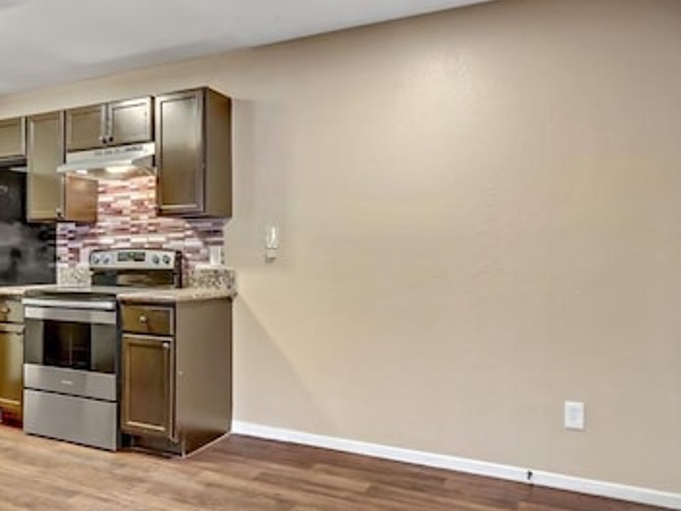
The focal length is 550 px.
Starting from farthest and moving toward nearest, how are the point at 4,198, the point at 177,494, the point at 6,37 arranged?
the point at 4,198 → the point at 6,37 → the point at 177,494

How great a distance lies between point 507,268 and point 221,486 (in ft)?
6.02

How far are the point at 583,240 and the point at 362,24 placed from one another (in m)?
1.67

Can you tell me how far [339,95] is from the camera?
3.31 m

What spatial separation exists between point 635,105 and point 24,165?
384 cm

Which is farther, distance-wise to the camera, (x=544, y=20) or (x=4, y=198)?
(x=4, y=198)

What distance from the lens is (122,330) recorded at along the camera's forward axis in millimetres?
3098

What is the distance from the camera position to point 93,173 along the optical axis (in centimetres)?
375

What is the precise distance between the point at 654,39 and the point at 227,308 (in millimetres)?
2664

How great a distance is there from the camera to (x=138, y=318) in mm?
3064

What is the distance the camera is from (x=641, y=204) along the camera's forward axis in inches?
109

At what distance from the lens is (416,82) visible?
314 cm

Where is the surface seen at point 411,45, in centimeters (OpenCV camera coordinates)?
(37, -117, 315)

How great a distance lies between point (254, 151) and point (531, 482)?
2451 millimetres

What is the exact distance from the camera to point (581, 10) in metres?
2.86

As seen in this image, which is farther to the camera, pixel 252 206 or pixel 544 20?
pixel 252 206

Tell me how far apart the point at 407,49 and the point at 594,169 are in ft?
3.85

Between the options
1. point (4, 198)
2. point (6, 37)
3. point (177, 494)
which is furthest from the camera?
point (4, 198)

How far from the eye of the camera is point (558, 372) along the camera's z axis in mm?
2883

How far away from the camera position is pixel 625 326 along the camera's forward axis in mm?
2780

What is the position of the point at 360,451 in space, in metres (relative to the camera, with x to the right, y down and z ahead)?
(0.10, 1.15, 3.24)

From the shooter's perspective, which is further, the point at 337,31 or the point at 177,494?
the point at 337,31

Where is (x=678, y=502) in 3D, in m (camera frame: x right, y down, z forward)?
(1.50, 1.12, 2.69)
